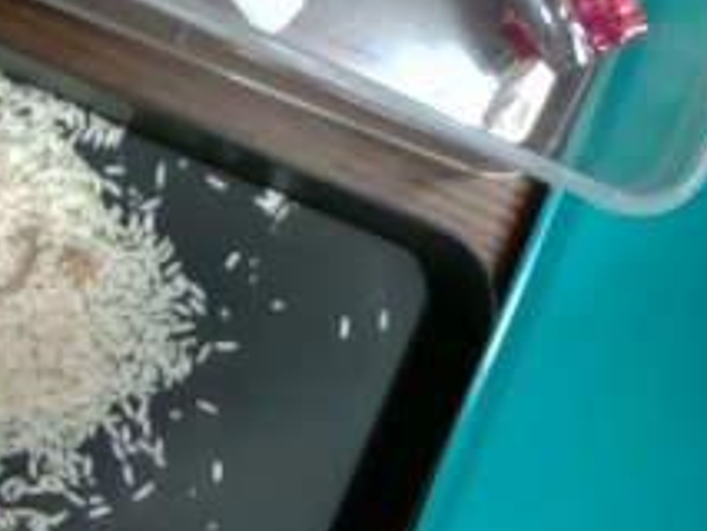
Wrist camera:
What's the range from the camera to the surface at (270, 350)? That's 0.34 m.
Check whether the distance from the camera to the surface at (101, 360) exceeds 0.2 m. yes
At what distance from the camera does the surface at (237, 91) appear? Depth: 0.33 m.
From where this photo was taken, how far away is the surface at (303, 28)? Somewhere near 0.33 m.
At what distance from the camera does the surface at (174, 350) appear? The surface at (174, 350) sits about 0.33 m away.
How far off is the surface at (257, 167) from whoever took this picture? Maybe 0.33 m.
